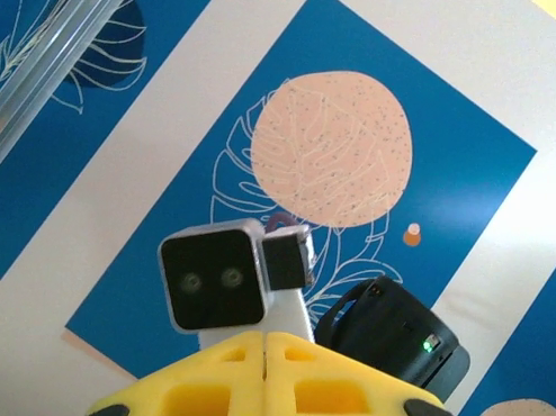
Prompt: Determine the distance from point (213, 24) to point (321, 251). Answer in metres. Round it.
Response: 0.37

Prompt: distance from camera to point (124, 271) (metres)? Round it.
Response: 0.63

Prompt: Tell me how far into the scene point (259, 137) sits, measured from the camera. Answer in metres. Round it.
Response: 0.64

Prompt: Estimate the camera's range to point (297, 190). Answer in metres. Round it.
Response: 0.65

